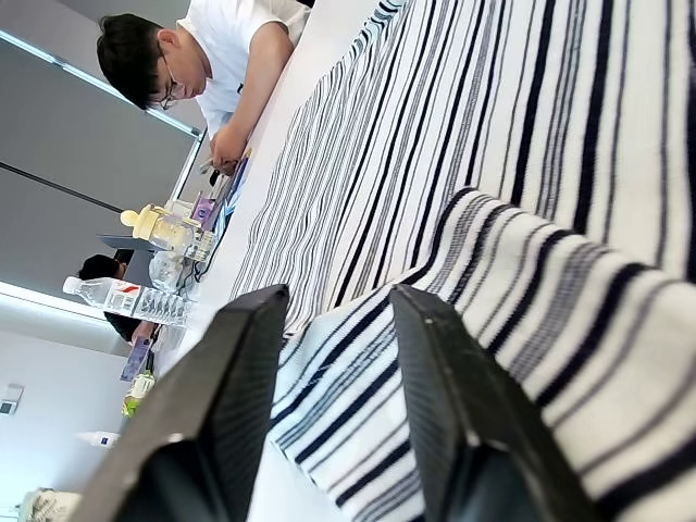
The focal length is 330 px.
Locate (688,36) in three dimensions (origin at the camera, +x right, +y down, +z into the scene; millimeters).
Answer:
(92, -66, 85)

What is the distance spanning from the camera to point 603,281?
79mm

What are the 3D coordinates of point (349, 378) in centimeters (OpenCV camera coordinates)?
(0.0, 4.0, 13.2)

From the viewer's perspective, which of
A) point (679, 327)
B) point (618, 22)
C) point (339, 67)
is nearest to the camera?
point (679, 327)

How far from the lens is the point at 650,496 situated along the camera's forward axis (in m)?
0.059

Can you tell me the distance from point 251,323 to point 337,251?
138 mm

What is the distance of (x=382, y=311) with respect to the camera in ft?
0.428

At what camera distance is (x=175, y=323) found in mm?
668

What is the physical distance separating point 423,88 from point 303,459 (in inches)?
8.12

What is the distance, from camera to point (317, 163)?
1.021 feet

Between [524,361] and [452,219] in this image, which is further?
[452,219]

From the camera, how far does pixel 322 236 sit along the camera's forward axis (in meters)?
0.235

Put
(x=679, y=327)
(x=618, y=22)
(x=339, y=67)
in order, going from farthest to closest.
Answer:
(x=339, y=67) > (x=618, y=22) > (x=679, y=327)

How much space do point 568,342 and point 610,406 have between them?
0.053ft

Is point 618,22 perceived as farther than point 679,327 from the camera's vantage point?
Yes

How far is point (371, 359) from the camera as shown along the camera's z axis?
127 millimetres

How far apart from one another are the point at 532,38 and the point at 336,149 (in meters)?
0.170

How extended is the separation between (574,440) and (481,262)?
0.053m

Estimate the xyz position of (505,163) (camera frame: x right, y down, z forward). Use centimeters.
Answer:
(5.6, -4.2, 12.1)

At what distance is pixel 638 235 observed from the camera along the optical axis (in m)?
0.080

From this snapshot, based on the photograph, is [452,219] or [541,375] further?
[452,219]

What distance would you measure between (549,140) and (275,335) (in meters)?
0.108

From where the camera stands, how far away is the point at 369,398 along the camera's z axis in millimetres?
123
